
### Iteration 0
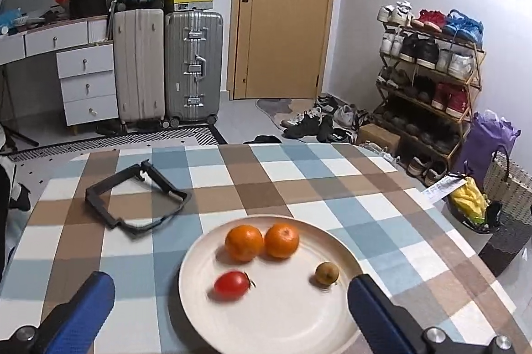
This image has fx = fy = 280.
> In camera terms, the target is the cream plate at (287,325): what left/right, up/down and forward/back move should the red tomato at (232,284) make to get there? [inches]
Right 2.4 inches / down 1.8 inches / back 0.6 inches

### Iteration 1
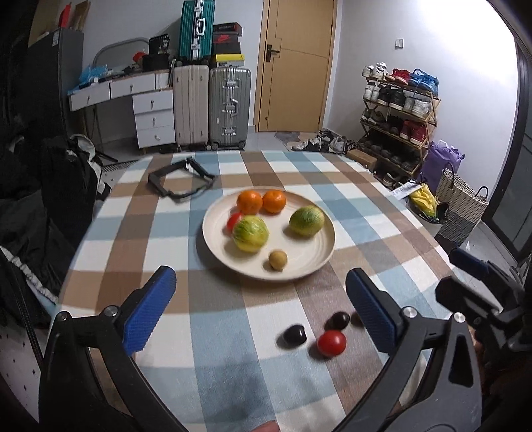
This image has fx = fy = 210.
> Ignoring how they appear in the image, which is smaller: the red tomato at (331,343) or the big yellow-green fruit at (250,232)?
The red tomato
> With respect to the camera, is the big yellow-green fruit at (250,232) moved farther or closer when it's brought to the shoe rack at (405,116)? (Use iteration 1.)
Farther
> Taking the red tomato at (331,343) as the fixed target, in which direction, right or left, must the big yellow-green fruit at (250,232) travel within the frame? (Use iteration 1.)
Right
